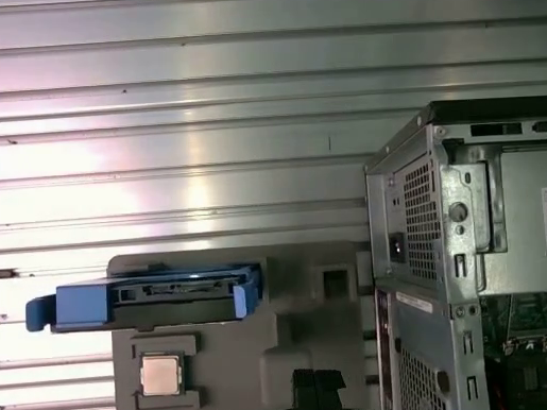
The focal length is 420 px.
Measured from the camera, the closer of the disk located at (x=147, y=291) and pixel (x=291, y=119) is the disk located at (x=147, y=291).
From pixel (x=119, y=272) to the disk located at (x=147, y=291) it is 15.5 cm.
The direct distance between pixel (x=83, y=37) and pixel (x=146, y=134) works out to 10.8 cm.
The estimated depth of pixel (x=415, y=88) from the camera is 39.2 cm.
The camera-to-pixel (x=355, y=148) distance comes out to 38.6 cm.
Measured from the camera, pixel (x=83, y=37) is 40.0 cm away.
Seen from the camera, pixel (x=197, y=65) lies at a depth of 39.6 cm.
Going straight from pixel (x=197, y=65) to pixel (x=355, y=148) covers 16.4 cm.
